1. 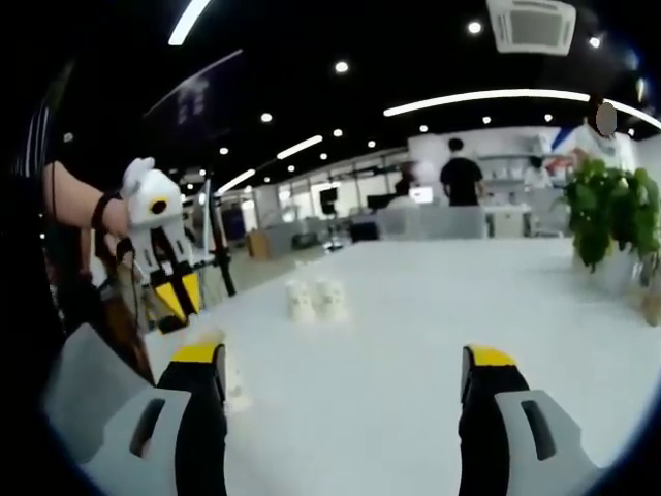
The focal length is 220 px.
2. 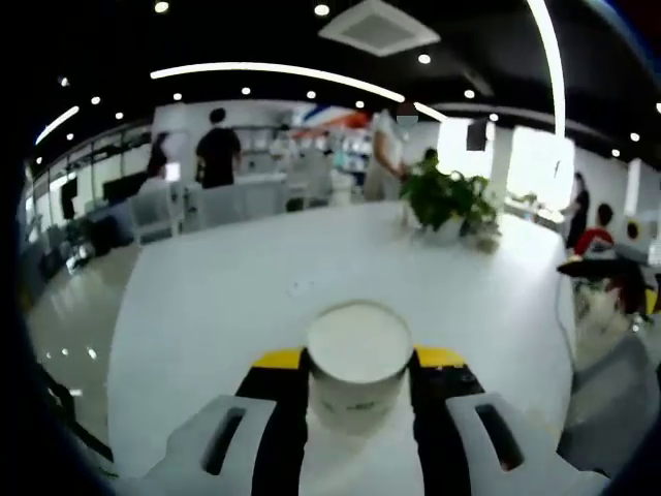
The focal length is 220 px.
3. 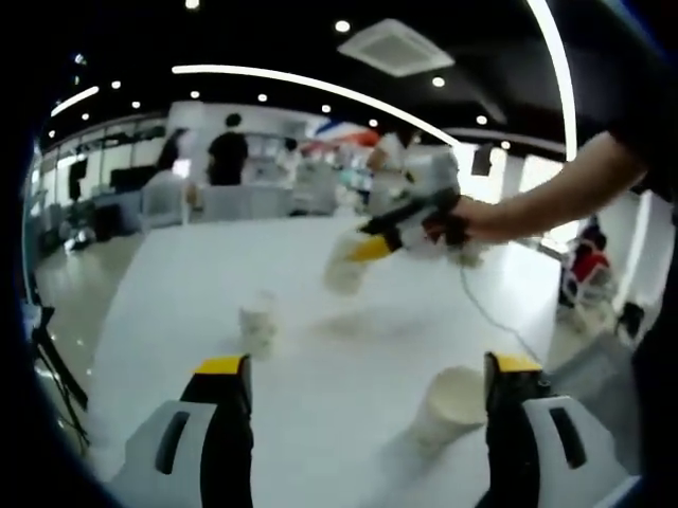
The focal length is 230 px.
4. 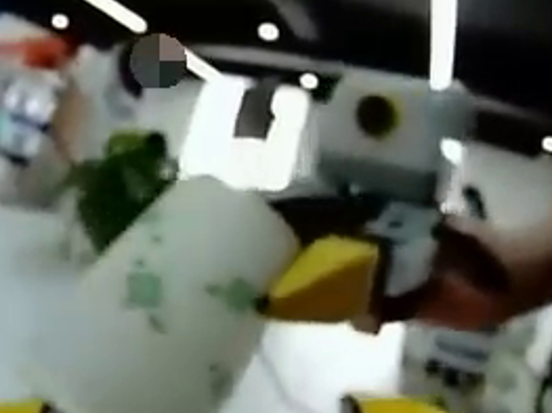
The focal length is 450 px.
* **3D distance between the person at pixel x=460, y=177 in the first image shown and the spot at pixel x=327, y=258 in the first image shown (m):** 1.93
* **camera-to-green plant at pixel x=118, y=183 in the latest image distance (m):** 0.83
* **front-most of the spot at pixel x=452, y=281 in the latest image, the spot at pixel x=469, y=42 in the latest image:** spot at pixel x=452, y=281 in the latest image
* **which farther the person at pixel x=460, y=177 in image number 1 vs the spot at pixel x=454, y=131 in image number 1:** spot at pixel x=454, y=131 in image number 1
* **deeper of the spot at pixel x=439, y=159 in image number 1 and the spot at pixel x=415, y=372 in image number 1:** spot at pixel x=439, y=159 in image number 1
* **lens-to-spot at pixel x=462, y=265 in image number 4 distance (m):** 0.24
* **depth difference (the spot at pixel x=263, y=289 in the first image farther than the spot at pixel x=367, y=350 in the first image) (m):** 0.38
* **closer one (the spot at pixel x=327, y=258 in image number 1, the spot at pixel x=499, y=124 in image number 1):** spot at pixel x=327, y=258 in image number 1
